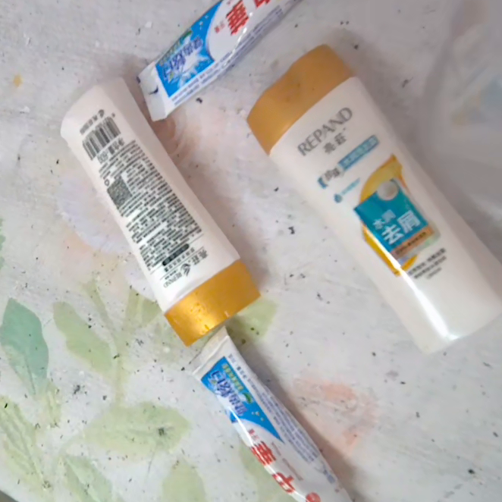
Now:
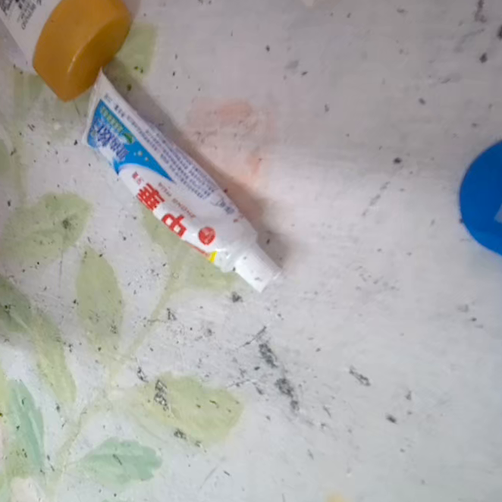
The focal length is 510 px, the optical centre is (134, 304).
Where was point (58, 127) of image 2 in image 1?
[167, 350]
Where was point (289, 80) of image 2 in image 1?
[389, 383]
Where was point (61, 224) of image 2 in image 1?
[156, 430]
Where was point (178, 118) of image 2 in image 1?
[286, 380]
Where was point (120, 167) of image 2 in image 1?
[237, 419]
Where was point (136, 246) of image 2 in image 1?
[229, 470]
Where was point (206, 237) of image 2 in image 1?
out of view
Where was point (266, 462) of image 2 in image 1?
out of view
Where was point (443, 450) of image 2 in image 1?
out of view
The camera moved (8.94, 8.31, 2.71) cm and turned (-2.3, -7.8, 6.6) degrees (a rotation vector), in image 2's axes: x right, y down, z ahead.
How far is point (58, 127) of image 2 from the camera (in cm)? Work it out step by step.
Match in image 1: (167, 350)
Lens distortion: small, but non-square pixels can throw off triangulation
Estimated depth ≈ 23.3 cm
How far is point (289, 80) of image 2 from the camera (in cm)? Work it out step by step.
Match in image 1: (389, 383)
Lens distortion: small, but non-square pixels can throw off triangulation
Estimated depth ≈ 18.0 cm
